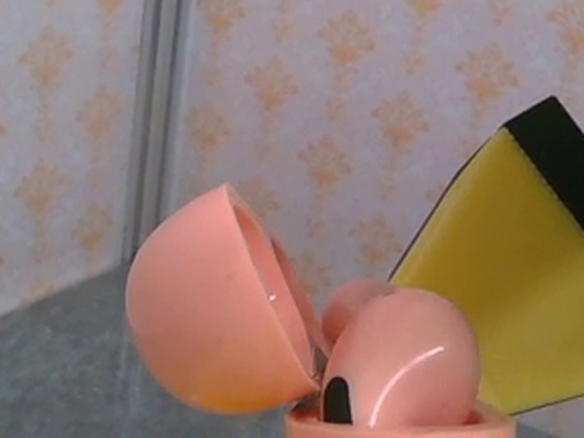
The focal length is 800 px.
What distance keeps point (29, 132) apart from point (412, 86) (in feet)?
1.15

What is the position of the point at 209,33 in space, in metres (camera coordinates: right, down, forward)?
(-0.082, -0.189, 0.824)

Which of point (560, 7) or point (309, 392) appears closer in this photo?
point (309, 392)

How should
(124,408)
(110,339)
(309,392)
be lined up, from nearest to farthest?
1. (309,392)
2. (124,408)
3. (110,339)

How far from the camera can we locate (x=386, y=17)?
724mm

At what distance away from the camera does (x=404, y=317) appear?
0.08 metres

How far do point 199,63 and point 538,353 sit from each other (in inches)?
29.06

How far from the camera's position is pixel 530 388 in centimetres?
13.6

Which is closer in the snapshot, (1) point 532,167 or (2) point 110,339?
(1) point 532,167

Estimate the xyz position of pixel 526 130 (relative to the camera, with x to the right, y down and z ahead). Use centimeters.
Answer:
(4.7, -1.8, 15.5)

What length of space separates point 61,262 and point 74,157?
111 millimetres

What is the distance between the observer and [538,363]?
0.14 metres

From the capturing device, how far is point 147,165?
873mm

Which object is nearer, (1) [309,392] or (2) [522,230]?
(1) [309,392]

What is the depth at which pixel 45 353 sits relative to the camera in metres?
0.70

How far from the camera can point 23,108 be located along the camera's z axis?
2.407 feet

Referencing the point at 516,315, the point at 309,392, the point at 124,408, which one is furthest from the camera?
the point at 124,408

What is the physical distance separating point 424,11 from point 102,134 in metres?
0.35

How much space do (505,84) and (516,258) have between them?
0.57 m

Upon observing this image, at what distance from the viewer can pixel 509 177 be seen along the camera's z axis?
0.15m

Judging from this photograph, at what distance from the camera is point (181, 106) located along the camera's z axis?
0.86 meters

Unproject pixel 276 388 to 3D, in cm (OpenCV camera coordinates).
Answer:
(-0.1, 1.8, 8.6)

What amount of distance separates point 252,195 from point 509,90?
29.7 centimetres
